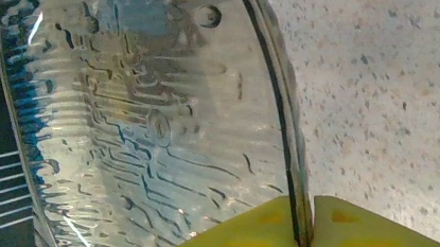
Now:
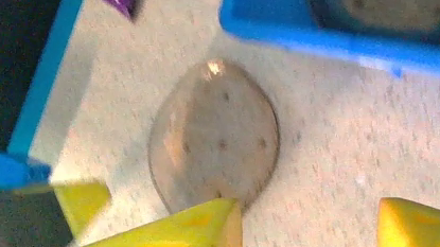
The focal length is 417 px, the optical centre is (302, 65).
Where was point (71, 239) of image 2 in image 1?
out of view
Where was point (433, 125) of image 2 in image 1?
out of view
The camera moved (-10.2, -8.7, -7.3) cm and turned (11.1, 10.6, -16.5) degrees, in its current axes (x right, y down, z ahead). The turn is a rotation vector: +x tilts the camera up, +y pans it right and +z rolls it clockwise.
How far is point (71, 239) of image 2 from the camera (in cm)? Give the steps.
Match in image 1: out of view, so can't triangulate
Estimated depth ≈ 23.7 cm
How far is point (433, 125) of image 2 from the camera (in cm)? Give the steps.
Match in image 1: out of view, so can't triangulate
Estimated depth ≈ 29.1 cm
